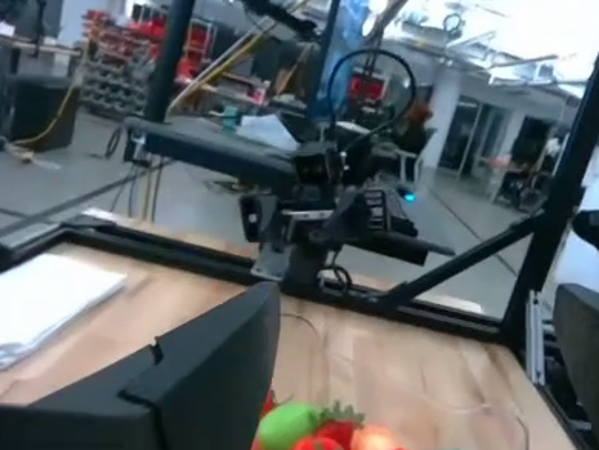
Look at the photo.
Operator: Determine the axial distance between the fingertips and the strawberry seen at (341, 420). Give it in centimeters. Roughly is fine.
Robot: 26cm
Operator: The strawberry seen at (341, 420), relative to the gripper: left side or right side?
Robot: Left
